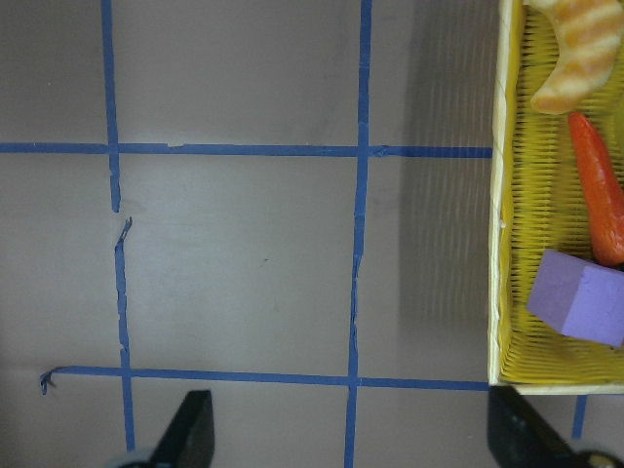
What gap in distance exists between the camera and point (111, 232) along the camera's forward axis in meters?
0.46

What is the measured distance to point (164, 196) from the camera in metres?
0.45

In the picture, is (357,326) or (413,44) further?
(357,326)

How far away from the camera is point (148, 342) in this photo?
0.48 metres

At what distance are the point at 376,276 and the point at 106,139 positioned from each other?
0.30 meters

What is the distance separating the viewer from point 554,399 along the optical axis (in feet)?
1.51

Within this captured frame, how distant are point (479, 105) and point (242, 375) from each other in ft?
1.17

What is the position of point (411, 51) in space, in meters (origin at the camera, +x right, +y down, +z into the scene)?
(0.089, -0.167, 0.410)

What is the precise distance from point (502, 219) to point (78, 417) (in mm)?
489

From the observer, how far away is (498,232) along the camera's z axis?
0.36 meters

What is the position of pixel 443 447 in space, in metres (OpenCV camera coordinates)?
(0.138, 0.225, 0.480)

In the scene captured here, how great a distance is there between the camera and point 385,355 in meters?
0.47

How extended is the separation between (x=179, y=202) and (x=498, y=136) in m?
0.30

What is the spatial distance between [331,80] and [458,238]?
192 millimetres

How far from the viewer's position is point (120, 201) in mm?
454

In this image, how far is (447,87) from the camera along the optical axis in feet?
1.35

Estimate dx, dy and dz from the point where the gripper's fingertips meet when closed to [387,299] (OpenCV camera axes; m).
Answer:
(0.062, 0.007, 0.293)

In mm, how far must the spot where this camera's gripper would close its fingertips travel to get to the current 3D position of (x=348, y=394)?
335

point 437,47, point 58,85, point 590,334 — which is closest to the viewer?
point 590,334

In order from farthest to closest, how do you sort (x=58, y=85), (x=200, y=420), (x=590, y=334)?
(x=58, y=85)
(x=590, y=334)
(x=200, y=420)

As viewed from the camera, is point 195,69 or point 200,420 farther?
point 195,69

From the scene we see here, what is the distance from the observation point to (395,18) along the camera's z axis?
15.95 inches

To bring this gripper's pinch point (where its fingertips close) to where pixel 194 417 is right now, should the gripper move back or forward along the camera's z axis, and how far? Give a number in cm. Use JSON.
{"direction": "back", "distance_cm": 3.4}

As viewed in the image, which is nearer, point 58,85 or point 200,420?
point 200,420

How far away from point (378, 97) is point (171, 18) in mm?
206

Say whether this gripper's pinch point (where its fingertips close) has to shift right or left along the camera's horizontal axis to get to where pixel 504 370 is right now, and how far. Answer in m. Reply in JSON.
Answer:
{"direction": "right", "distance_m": 0.153}

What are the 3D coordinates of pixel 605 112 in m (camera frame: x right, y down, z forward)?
(0.261, -0.110, 0.402)
